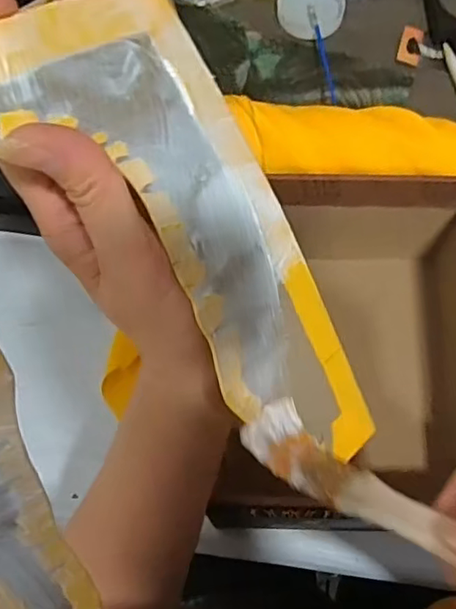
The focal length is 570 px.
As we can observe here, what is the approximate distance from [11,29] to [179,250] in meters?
0.08

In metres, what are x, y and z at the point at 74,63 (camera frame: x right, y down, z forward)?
(-0.051, -0.077, 0.208)

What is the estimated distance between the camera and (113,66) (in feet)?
0.70

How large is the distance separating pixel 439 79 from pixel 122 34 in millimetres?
510

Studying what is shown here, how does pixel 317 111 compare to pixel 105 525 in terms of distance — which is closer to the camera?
pixel 105 525

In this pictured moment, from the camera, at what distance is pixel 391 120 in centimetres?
55.2

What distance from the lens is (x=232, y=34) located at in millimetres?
671

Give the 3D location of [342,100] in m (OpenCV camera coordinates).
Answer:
(0.119, -0.202, 0.635)

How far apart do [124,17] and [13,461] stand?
0.16m

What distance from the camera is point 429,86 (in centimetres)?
63.8

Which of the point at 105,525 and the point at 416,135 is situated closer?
the point at 105,525

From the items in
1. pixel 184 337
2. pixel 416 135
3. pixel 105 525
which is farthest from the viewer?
pixel 416 135

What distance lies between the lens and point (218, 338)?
216 mm

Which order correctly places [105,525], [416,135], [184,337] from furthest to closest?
[416,135] > [105,525] > [184,337]

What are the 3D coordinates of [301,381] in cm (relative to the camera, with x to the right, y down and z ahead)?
(3.2, 3.5, 24.1)

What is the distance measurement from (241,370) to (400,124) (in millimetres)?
405

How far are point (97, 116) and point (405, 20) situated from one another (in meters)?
0.58

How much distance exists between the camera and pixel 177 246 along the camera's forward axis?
0.695 feet

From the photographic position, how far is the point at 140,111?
217mm

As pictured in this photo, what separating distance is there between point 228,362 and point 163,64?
110 mm

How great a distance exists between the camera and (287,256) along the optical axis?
243mm

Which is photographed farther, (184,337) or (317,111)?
(317,111)

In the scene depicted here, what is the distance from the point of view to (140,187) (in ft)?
0.69
